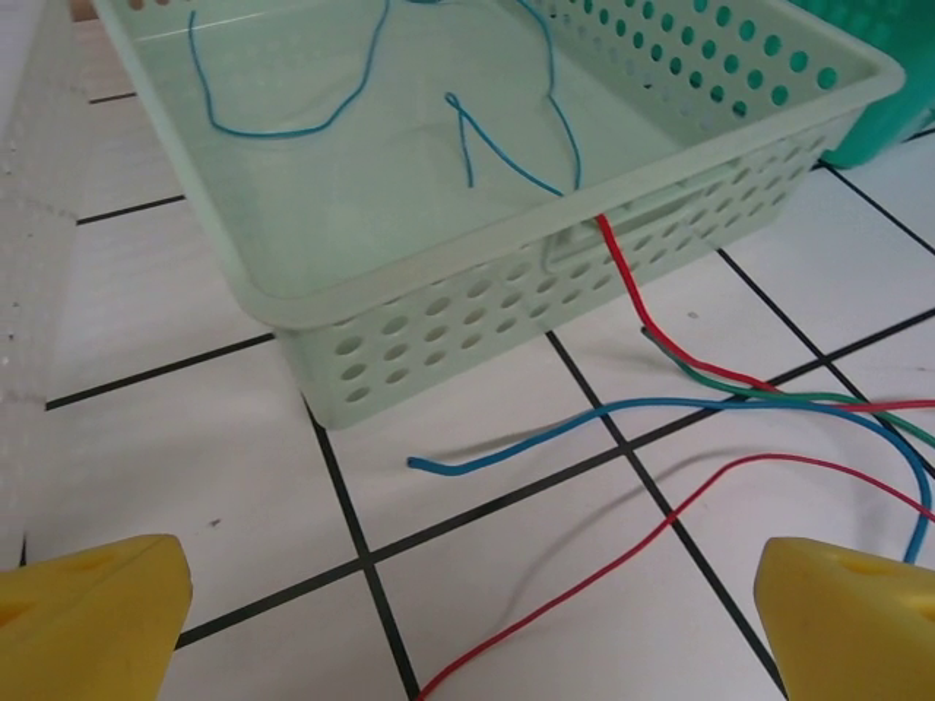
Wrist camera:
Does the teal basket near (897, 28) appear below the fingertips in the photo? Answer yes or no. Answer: No.
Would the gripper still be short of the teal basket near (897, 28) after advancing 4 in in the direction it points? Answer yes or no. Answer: Yes
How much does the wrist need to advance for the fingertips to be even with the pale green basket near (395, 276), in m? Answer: The forward offset of the pale green basket near (395, 276) from the gripper's fingertips along the approach axis is 0.069 m.
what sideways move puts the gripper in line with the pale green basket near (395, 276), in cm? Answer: The arm's lateral step to align the jaws with the pale green basket near (395, 276) is 1.9 cm to the left.
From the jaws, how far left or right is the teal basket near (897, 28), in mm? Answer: Relative to the jaws, the side-to-side position of the teal basket near (897, 28) is 179 mm to the right.
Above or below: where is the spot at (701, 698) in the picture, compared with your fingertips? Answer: In the picture, the spot at (701, 698) is below the fingertips.
